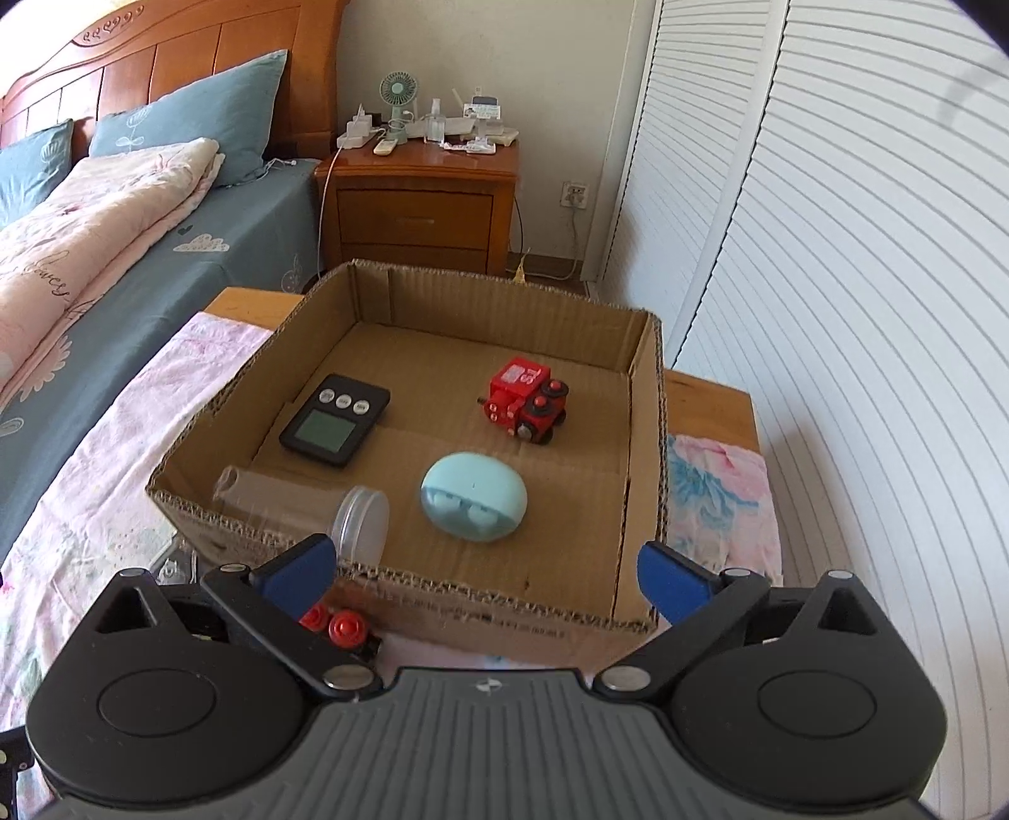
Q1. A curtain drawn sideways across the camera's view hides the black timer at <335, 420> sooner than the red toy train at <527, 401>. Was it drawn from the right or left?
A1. left

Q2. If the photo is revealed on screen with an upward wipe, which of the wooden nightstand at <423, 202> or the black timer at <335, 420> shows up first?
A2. the black timer

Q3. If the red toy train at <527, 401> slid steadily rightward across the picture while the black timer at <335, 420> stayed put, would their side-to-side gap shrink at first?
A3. no

